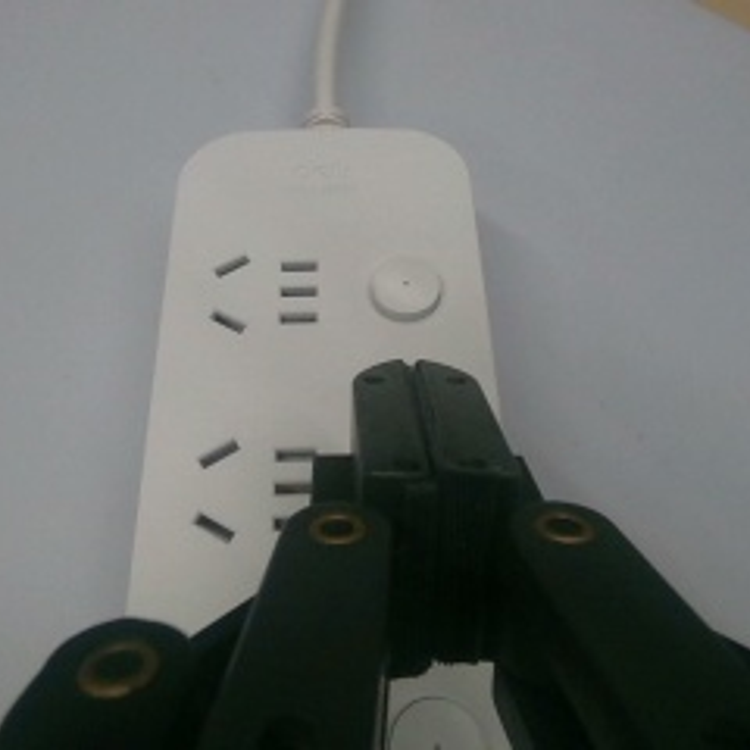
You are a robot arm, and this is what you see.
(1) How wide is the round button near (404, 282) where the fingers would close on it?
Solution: 1.5 cm
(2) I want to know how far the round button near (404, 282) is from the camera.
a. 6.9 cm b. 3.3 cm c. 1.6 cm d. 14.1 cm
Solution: d. 14.1 cm
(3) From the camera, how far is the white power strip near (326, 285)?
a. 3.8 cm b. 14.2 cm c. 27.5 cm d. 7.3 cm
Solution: b. 14.2 cm
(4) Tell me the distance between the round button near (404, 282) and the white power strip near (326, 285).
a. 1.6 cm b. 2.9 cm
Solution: a. 1.6 cm
